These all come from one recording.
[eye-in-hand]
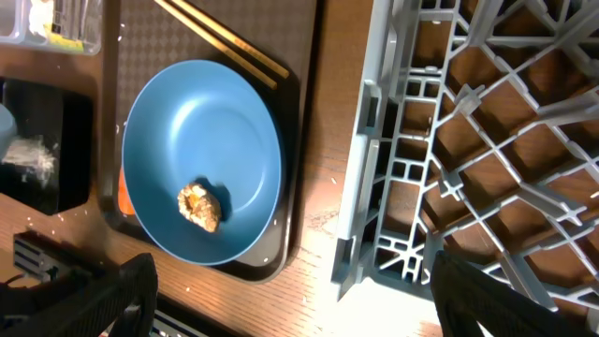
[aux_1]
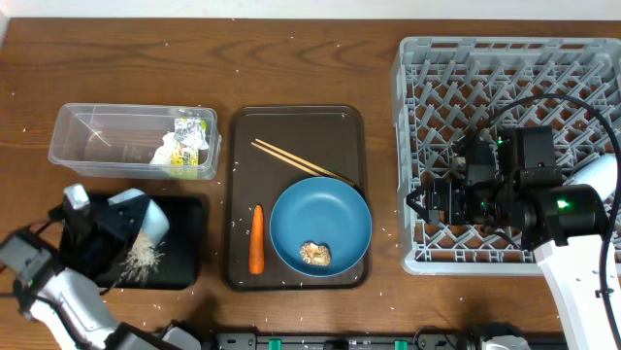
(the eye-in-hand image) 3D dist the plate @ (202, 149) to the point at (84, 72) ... 251 mm
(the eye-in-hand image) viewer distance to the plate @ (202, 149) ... 349 mm
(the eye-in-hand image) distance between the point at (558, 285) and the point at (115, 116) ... 507 mm
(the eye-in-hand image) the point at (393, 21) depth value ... 184 mm
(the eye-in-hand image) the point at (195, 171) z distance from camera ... 356 mm
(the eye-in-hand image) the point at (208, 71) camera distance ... 299 mm
